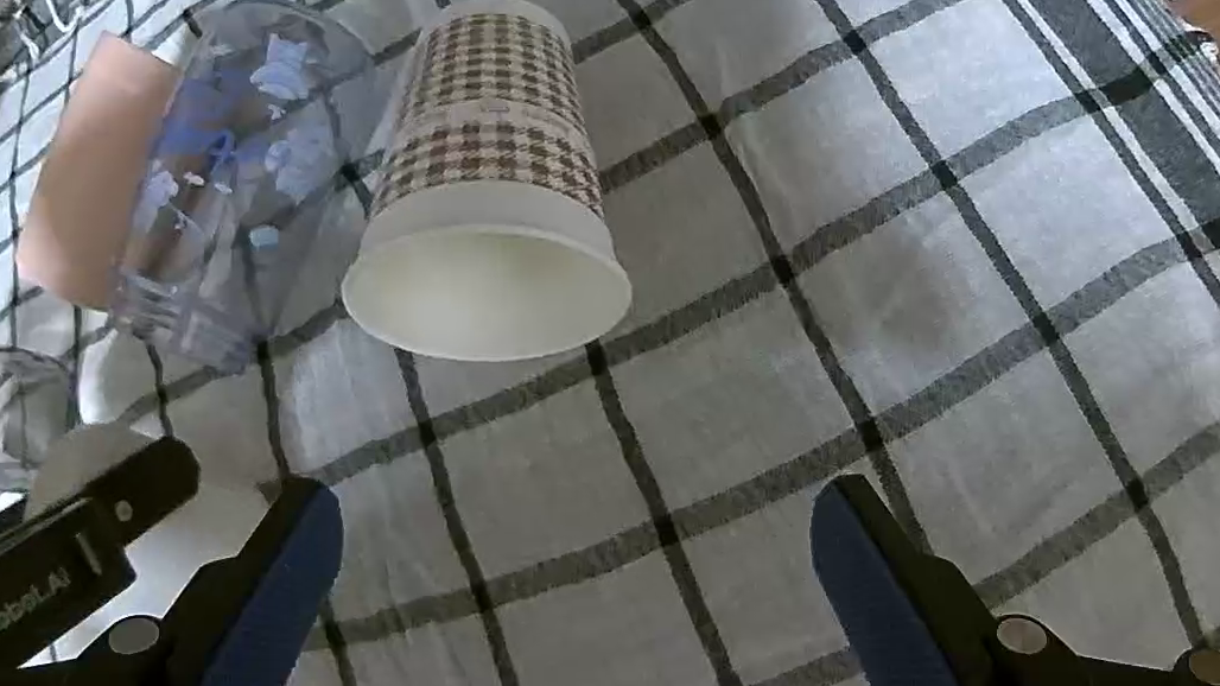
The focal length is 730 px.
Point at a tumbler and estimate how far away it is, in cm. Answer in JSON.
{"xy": [234, 177], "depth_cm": 20.8}
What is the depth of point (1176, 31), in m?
0.175
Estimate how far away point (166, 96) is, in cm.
24.6
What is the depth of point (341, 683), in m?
0.203
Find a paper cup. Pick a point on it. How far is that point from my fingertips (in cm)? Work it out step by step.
Where the fingertips would meet: pixel (581, 493), depth ≈ 12.9 cm
Paper cup: pixel (489, 189), depth ≈ 16.6 cm
Forward = object depth - fingertip depth = 16.6 - 12.9 = 3.7 cm
Right of the fingertips ≈ -2.1 cm
Down from the fingertips ≈ -6.0 cm
Total distance = sqrt(forward^2 + right^2 + down^2) = sqrt(3.7^2 + (-2.1)^2 + (-6.0)^2) = 7.4 cm
